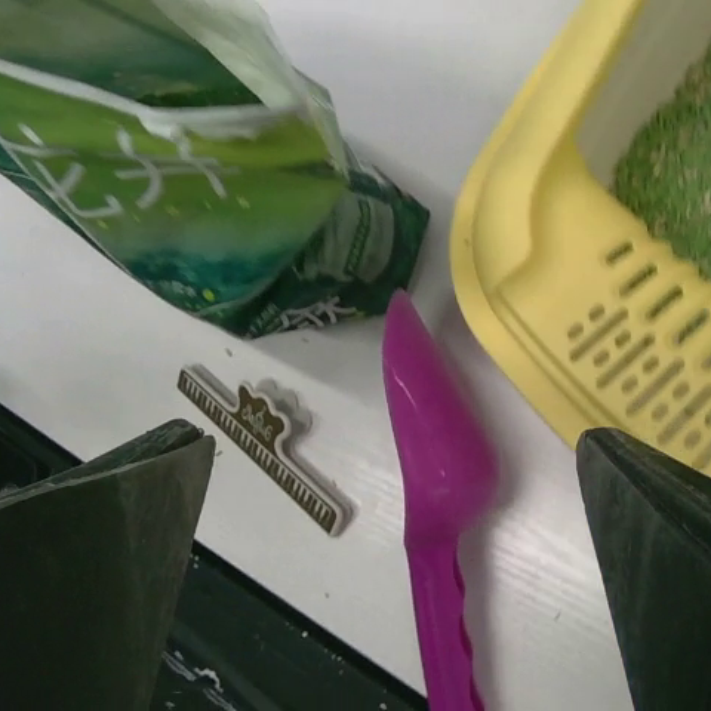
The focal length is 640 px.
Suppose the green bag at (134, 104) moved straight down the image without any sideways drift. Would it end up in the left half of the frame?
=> yes
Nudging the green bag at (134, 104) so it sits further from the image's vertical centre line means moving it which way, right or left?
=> left
